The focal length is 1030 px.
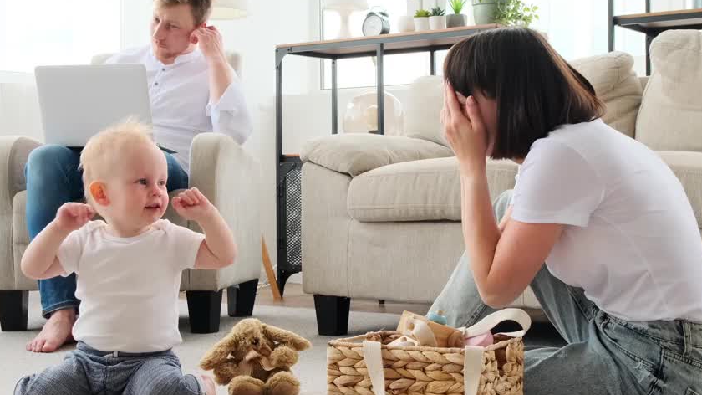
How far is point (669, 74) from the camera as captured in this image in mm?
2754

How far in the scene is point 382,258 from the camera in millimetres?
2583

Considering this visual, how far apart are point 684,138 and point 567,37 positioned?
4.72ft

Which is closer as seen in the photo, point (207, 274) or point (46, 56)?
point (207, 274)

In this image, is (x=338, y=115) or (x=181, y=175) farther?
(x=338, y=115)

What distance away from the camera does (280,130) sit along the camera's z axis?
3827 millimetres

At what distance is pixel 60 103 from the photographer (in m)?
2.69

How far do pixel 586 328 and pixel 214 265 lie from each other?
63cm

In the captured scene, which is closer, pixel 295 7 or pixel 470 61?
pixel 470 61

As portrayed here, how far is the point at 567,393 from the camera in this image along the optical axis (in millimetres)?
1487

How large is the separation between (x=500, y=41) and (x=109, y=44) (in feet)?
10.4

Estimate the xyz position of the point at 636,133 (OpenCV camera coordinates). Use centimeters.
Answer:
(80, -18, 284)

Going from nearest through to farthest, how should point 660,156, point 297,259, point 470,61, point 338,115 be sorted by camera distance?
point 470,61, point 660,156, point 297,259, point 338,115

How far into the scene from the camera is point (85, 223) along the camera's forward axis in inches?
66.7

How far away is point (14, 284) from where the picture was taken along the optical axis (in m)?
2.87

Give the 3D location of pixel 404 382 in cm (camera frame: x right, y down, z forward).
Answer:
(7, 24, 132)

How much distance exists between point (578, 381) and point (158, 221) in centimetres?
77

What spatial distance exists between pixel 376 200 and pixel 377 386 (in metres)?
1.27

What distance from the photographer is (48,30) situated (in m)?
4.04

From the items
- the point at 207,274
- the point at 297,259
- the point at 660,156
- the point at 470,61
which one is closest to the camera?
the point at 470,61

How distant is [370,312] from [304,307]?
0.93ft

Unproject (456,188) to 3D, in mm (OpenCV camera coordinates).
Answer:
(253, -21, 2447)

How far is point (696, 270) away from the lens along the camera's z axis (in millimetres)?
1467
